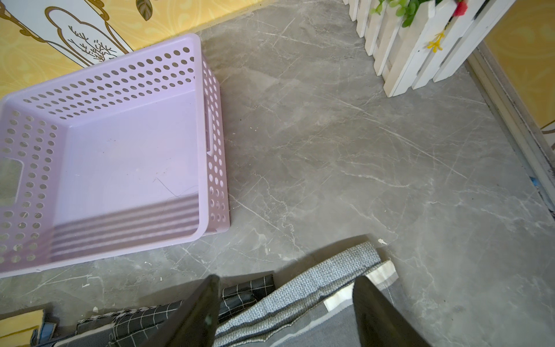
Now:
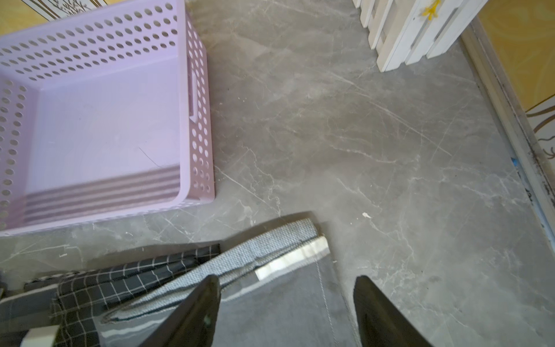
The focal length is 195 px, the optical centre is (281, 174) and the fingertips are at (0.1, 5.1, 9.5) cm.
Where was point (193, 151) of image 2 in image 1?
[210, 184]
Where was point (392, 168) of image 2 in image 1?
[406, 192]
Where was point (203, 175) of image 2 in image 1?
[218, 205]
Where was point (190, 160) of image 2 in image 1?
[208, 193]
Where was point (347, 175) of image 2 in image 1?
[360, 201]
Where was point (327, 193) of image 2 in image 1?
[341, 220]
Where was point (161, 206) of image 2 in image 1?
[183, 239]
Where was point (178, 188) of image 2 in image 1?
[195, 219]
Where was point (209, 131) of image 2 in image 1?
[224, 161]
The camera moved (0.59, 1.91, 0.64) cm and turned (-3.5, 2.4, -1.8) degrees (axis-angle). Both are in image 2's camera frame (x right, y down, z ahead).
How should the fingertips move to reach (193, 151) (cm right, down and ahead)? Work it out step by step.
Match in image 1: (210, 184)
Lens distortion: small, but non-square pixels can throw off triangulation
Depth by eye: about 21.7 cm
Right of the camera: about -9.9 cm
Down from the camera: about -2.3 cm
Offset = (right, down, depth) - fingertips = (-9.9, -2.3, 21.7) - (0.1, 5.1, 9.5) = (-10.0, -7.4, 12.2) cm
If I closed now, would that point be between the fingertips? no
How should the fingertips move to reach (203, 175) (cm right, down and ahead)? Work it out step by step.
Match in image 1: (218, 205)
Lens distortion: small, but non-square pixels can throw off triangulation
Depth by eye: about 24.1 cm
Right of the camera: about -9.8 cm
Down from the camera: about 0.2 cm
Offset = (right, down, depth) - fingertips = (-9.8, 0.2, 24.1) - (0.1, 5.1, 9.5) = (-9.9, -4.9, 14.6) cm
If I closed now, would that point be between the fingertips? no
